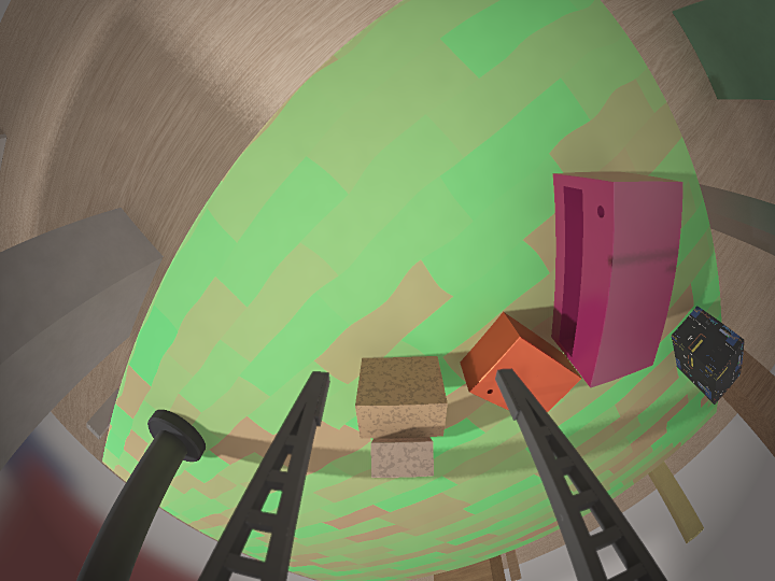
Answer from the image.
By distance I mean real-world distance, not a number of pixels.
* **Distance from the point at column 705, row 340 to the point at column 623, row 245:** 243 millimetres
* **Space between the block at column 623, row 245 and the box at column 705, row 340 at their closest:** 127 millimetres
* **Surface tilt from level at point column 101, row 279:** 90°
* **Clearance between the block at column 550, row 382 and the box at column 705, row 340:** 172 millimetres
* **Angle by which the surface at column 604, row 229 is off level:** 90°
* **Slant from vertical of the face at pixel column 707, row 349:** 0°
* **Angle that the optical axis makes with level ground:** 67°
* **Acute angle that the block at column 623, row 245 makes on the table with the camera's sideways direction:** 80°
